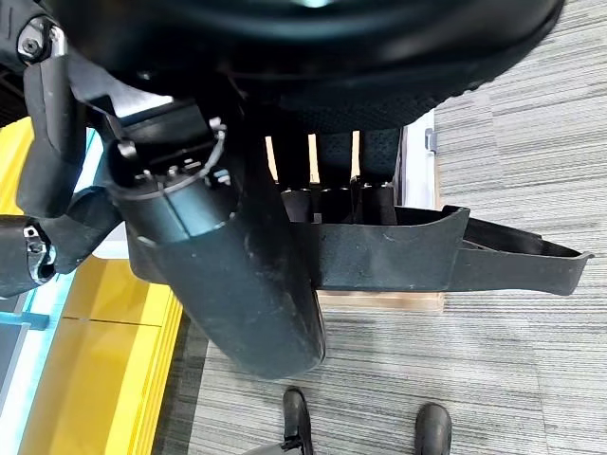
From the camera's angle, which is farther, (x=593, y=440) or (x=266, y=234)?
(x=593, y=440)

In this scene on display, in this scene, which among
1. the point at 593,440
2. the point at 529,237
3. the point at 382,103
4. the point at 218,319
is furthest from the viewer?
the point at 593,440

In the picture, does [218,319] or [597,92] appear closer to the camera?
[218,319]

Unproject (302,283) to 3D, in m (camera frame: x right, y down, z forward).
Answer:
(0.000, 0.015, 0.091)

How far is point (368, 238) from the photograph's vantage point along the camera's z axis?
0.296ft

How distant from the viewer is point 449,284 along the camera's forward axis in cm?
10.7

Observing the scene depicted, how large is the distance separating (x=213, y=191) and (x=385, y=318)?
0.721 m

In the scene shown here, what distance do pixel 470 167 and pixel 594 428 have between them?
591 millimetres

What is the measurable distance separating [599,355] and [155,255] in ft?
2.559

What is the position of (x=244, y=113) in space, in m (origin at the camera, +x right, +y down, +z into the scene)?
(-0.014, -0.029, 0.066)

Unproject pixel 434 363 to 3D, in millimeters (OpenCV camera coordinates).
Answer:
(292, 282, 632)

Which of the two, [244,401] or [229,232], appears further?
[244,401]

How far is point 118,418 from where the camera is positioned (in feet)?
2.098

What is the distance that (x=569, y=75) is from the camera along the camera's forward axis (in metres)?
0.718

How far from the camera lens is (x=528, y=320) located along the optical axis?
589 mm

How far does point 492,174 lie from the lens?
28.17 inches

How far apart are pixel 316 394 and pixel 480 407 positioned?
1.175 feet

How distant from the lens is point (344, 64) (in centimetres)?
4.7

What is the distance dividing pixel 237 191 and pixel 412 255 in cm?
5.8

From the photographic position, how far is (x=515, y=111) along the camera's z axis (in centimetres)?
75.0

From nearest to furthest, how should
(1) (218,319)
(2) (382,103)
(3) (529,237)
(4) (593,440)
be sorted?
(2) (382,103), (1) (218,319), (3) (529,237), (4) (593,440)

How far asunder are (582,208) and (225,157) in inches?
32.38

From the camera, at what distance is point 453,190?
2.450ft
